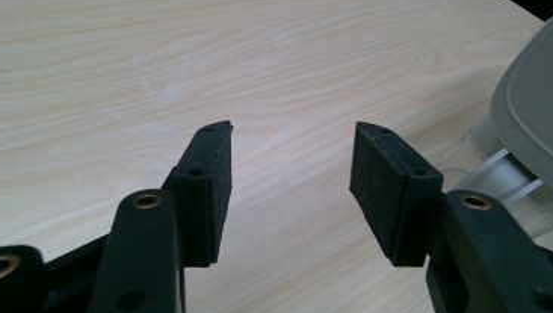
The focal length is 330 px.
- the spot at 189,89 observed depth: 26.6 centimetres
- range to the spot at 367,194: 10.2 centimetres
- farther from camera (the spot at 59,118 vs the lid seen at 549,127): the spot at 59,118
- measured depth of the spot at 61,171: 20.3 centimetres
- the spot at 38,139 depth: 21.2 centimetres
